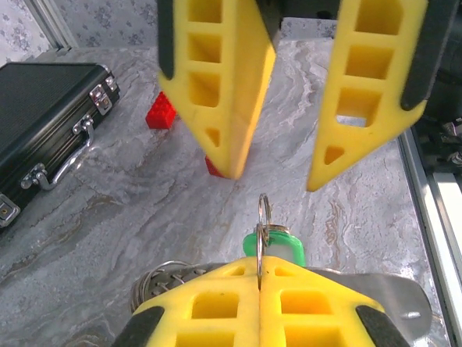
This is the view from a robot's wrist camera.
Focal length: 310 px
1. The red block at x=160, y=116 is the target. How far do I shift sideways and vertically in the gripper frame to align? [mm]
Aligning the claw with the red block at x=160, y=116 in the end effector's frame takes 138 millimeters to the left and 61 millimeters down.
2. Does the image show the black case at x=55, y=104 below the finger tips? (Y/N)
N.
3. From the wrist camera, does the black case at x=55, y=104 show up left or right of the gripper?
left
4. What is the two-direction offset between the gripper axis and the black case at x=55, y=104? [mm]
It's 265 millimeters to the left and 34 millimeters down.
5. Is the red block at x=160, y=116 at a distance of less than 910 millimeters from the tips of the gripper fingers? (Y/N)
Y
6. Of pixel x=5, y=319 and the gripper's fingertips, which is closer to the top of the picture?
The gripper's fingertips are nearer the top of the picture than pixel x=5, y=319.
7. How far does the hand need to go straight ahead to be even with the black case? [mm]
318 millimeters from the fingertips.
